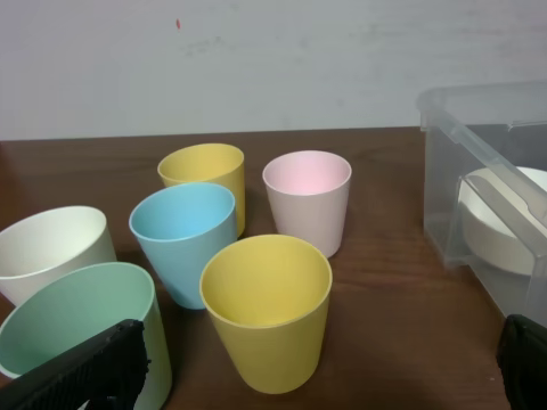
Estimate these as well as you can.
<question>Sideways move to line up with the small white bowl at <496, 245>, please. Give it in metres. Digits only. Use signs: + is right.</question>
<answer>0.130</answer>
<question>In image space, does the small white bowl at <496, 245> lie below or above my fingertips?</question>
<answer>above</answer>
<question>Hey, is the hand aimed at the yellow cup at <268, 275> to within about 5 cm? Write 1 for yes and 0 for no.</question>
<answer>0</answer>
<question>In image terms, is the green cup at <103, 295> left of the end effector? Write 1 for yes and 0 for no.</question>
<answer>1</answer>
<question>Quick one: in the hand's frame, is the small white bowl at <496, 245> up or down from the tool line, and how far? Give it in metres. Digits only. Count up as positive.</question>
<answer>-0.069</answer>
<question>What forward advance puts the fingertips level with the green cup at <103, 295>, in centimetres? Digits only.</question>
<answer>11.3</answer>
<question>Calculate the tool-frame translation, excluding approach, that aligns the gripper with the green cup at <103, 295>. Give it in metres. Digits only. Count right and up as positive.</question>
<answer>(-0.133, -0.081)</answer>
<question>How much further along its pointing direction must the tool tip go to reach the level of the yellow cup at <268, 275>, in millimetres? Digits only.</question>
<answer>135</answer>
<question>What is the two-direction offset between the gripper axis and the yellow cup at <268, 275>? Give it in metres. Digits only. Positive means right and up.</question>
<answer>(-0.031, -0.081)</answer>
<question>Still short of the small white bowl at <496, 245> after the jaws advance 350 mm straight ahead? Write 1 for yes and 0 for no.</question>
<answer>0</answer>
